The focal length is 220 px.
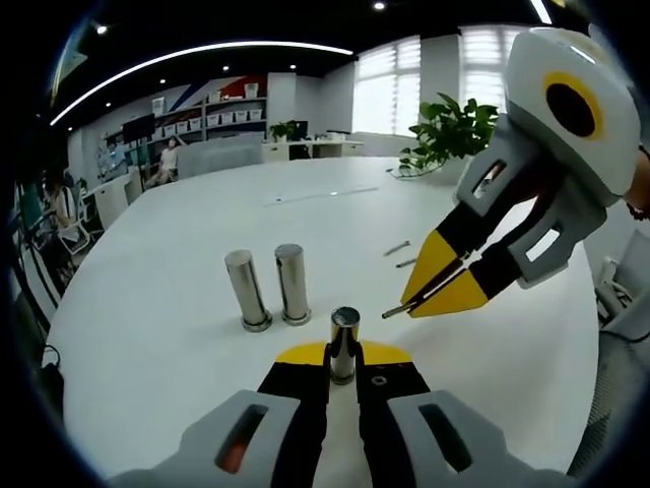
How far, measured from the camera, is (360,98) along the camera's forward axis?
3.387m

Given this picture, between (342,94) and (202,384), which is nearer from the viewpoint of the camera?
(202,384)

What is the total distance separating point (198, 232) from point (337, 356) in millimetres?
312

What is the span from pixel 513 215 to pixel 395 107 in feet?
10.386

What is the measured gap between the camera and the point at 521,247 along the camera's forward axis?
76 millimetres

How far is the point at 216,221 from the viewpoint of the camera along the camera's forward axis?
1.110ft

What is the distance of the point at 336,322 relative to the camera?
0.100m

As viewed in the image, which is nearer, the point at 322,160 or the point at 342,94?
the point at 322,160

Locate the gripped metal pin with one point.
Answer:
(394, 312)

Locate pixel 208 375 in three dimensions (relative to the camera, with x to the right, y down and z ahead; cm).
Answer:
(-9.4, 9.2, 11.3)

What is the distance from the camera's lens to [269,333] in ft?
0.511

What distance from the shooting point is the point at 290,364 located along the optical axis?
8.0 cm

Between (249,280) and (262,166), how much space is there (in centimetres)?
86.1

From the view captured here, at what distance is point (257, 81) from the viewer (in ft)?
12.082

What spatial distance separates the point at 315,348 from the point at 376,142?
3776 millimetres

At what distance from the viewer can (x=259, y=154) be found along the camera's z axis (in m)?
0.928

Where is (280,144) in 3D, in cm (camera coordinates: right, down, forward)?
(-77.8, -137.2, 254.6)

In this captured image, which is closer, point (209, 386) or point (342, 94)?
point (209, 386)
